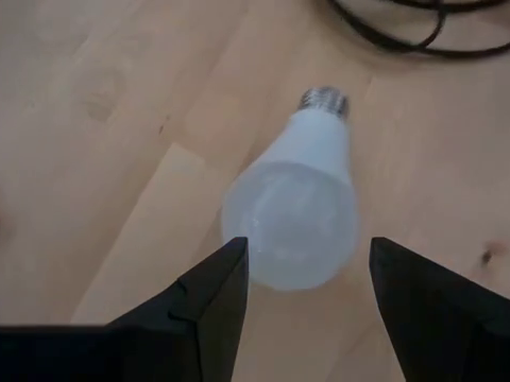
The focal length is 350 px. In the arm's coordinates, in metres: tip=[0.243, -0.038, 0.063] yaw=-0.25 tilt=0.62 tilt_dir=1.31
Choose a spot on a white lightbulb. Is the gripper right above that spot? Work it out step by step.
White lightbulb: at (295, 202)
Going straight down, the gripper lands at: (305, 258)
Offset right in the picture: about -0.004 m
Offset up in the picture: about 0.020 m
Picture right, in the arm's axes = (cos(yaw), sin(yaw)) = (cos(-0.25), sin(-0.25)) = (0.969, -0.247)
Picture up, in the arm's axes = (-sin(yaw), cos(yaw)) = (0.247, 0.969)
Move = offset right * picture right + offset up * picture up = -0.004 * (0.969, -0.247) + 0.020 * (0.247, 0.969) = (0.001, 0.020) m
Target = tip + move = (0.243, -0.038) + (0.001, 0.020) = (0.244, -0.018) m
Distance to move = sqrt(0.001^2 + 0.020^2) = 0.02002 m
Lined up (within 0.02 m)? 0.02002 >= 0.02, so no
